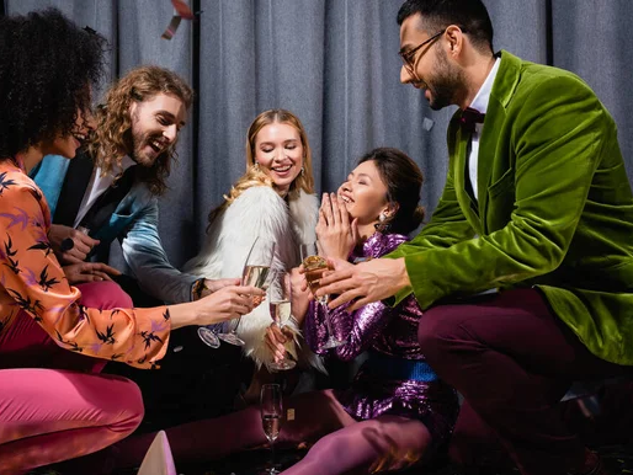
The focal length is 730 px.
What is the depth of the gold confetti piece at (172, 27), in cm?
281.2
